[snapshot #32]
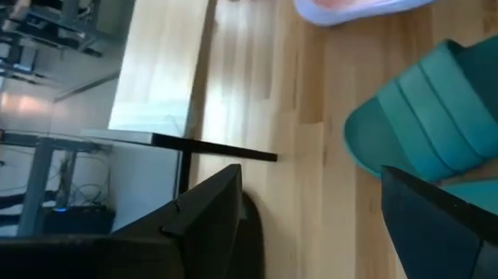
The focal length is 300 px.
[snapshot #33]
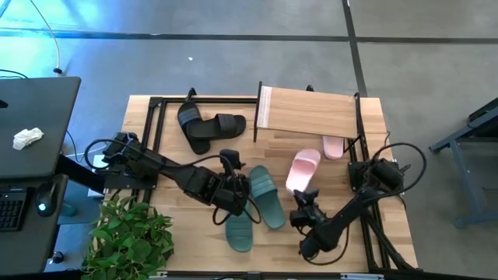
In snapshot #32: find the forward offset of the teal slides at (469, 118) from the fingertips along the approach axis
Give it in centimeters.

11.4 cm.

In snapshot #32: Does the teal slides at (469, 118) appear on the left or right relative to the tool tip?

Right.

